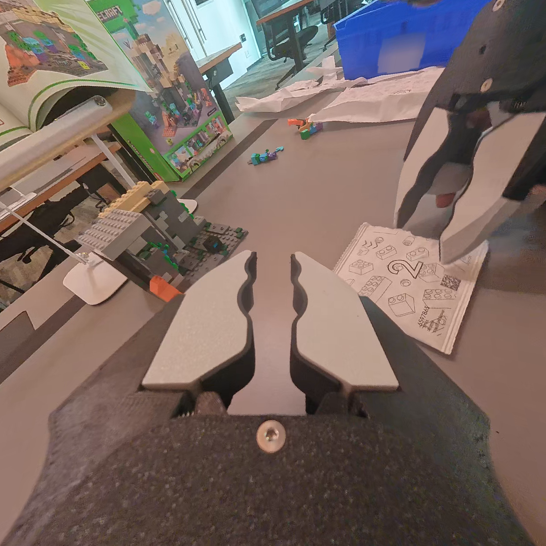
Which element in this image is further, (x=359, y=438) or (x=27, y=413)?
(x=27, y=413)

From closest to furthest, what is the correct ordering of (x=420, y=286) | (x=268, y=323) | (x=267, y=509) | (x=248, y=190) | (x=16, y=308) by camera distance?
(x=267, y=509) → (x=420, y=286) → (x=268, y=323) → (x=248, y=190) → (x=16, y=308)

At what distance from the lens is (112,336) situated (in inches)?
11.06

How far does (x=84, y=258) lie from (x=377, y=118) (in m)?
0.510

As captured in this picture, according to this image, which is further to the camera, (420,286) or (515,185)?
(420,286)

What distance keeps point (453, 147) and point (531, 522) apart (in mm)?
210

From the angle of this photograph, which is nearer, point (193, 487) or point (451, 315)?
point (193, 487)

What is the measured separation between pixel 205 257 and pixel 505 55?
0.962 feet

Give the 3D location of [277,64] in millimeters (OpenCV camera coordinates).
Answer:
(94, -3971, 4532)

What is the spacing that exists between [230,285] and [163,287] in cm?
18.6

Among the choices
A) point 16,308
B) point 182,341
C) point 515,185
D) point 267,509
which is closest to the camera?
point 267,509

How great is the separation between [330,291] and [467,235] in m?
0.120

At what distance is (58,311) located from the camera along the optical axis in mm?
360

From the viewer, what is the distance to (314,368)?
0.220ft

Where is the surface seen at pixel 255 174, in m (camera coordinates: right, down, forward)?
(-0.030, -0.170, 0.413)

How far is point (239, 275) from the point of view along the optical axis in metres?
0.105

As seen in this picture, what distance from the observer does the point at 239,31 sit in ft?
15.866

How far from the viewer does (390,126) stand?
1.160 feet

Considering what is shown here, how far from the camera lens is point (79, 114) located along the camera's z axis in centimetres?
29.6

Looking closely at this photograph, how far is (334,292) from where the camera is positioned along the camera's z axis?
0.314 ft

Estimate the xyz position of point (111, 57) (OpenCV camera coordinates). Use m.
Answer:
(-0.210, -0.281, 0.313)

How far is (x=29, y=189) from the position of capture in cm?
132.6

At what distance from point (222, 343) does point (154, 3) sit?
0.626 meters
